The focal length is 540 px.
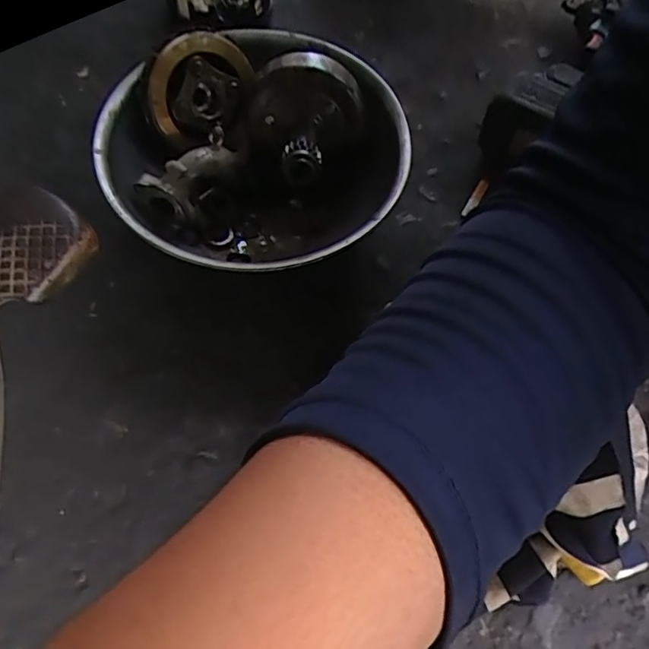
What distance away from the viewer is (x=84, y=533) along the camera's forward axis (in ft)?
1.313

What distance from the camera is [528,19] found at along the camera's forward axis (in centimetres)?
65.6

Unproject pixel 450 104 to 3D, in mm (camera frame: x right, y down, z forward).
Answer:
(139, -243, 597)

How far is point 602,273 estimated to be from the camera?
0.186 m

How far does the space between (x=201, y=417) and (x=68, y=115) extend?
0.359 metres

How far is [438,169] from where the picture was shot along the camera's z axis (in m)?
0.557

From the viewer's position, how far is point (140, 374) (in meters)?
0.456

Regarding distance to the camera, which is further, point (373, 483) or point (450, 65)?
point (450, 65)

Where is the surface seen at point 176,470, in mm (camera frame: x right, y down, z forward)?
(-116, 114, 422)

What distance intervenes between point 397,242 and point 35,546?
38.7cm

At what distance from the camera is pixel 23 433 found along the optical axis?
0.429 meters

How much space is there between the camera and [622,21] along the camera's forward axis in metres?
0.197

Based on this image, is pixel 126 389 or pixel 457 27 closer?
pixel 126 389

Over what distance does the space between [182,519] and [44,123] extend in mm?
429

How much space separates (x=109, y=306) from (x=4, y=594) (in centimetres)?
23.1

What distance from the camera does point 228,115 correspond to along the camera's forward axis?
51.3 centimetres

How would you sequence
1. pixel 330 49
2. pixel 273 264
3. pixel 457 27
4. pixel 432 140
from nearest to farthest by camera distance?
1. pixel 273 264
2. pixel 330 49
3. pixel 432 140
4. pixel 457 27

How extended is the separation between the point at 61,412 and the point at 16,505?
75mm

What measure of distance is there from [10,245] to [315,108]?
38.4 centimetres

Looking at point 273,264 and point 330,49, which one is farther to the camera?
point 330,49

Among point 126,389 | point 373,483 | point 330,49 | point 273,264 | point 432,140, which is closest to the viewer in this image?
point 373,483

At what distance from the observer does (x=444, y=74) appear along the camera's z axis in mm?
612

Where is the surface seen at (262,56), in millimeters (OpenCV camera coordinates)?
(-58, -250, 504)
